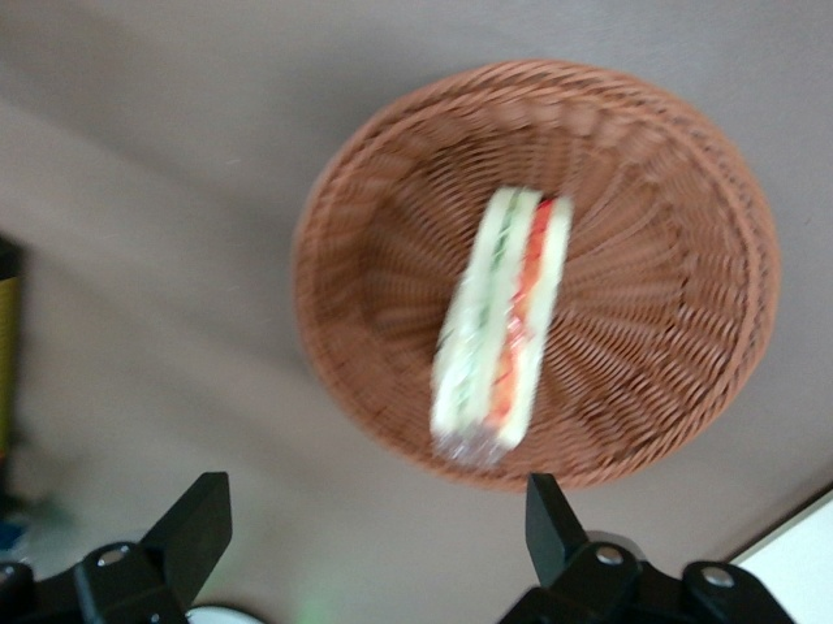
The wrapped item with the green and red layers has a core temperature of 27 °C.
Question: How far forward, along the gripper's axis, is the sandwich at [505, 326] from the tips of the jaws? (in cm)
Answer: 12 cm.

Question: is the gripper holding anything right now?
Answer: No, the gripper isn't holding anything.

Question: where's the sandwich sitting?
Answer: in the wicker basket

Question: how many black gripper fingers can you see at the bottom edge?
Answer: There are two black gripper fingers.

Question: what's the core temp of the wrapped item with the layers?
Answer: Its core temperature is 27 °C.

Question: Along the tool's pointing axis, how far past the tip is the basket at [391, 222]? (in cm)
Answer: 20 cm.

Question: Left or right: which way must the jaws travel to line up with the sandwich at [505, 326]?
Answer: Right.

